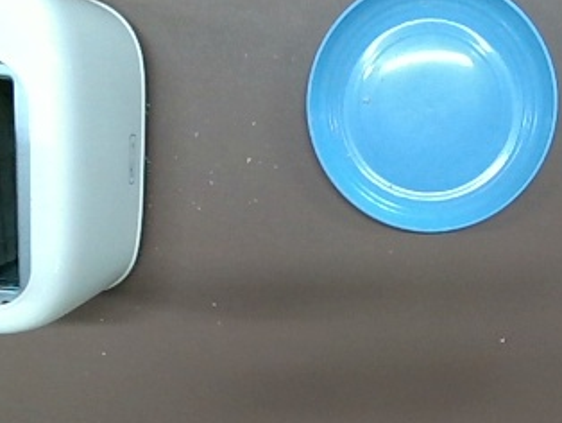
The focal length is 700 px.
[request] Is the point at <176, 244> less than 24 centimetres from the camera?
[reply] No
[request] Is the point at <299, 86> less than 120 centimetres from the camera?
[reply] Yes
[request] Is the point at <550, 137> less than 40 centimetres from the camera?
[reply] No
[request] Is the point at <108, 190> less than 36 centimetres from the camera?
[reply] No
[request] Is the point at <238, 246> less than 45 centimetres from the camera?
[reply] No
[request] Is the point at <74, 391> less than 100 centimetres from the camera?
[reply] Yes
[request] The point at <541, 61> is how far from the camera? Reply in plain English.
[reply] I'd estimate 53.5 centimetres.
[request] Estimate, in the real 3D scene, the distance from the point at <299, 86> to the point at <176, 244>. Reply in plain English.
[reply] roughly 16.8 centimetres
